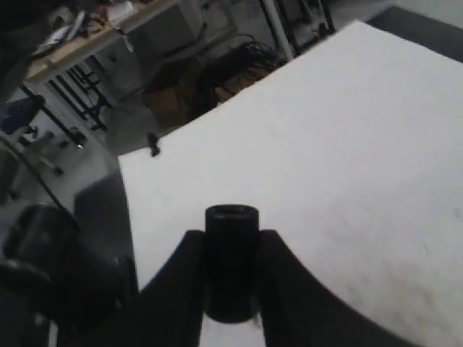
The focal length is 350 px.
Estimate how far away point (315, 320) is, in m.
0.068
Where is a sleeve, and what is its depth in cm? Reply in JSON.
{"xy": [232, 267], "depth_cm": 10.6}
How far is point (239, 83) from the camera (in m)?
2.017
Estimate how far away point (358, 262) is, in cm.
40.0
